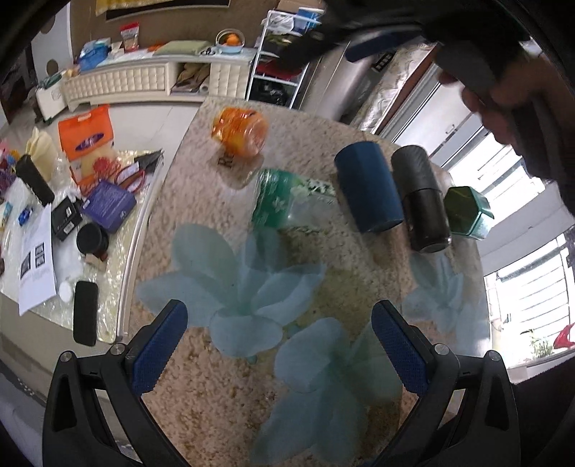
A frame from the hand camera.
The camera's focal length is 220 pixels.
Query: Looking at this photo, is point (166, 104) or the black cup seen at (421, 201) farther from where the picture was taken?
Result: Point (166, 104)
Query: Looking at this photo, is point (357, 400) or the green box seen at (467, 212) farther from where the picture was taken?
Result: The green box seen at (467, 212)
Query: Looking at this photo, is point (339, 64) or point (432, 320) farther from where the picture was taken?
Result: Point (339, 64)
